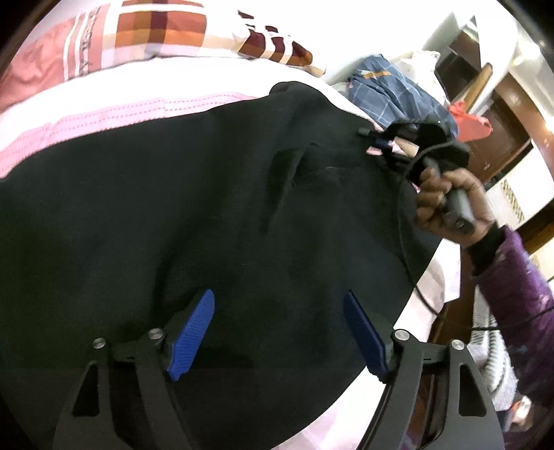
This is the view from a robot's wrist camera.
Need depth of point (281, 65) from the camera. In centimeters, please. 39.0
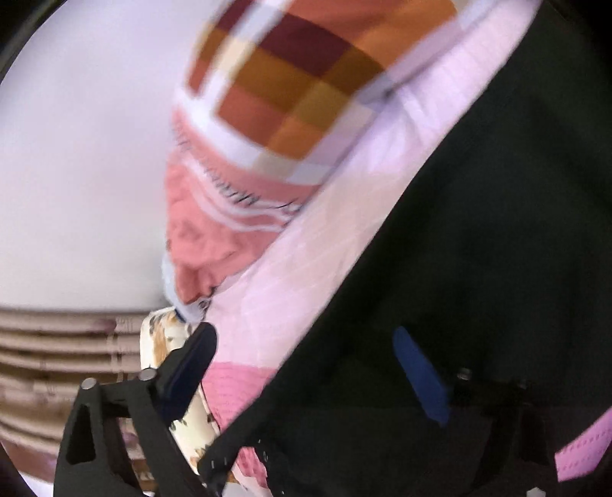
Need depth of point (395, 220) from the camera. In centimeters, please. 12.8
